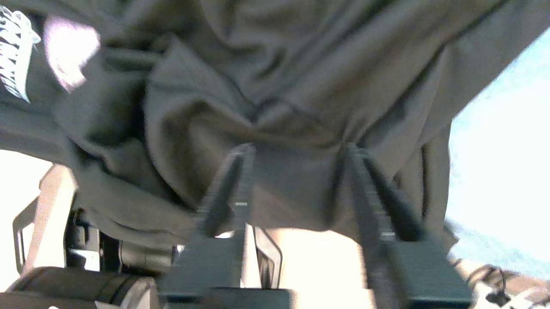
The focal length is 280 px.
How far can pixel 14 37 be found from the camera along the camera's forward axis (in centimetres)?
16.7

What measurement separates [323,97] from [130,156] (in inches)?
3.72

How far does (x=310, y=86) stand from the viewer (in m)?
0.130

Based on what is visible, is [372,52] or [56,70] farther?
[56,70]

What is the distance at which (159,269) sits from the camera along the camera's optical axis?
0.656m

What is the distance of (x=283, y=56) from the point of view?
14.6 cm

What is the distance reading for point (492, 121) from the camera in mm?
168

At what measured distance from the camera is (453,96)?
0.462 ft

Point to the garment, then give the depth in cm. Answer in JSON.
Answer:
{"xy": [279, 86], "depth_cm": 14.6}

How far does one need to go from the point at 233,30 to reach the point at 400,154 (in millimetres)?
109

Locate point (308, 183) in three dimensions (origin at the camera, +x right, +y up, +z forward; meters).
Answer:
(0.017, -0.014, 0.142)

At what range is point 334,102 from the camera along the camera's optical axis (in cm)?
13.5

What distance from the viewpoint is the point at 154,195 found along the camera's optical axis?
13.8cm

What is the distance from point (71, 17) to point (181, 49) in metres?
0.068

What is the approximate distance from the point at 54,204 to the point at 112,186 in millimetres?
617

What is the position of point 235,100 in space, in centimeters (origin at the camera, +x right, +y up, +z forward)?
(-2.0, 2.8, 13.7)
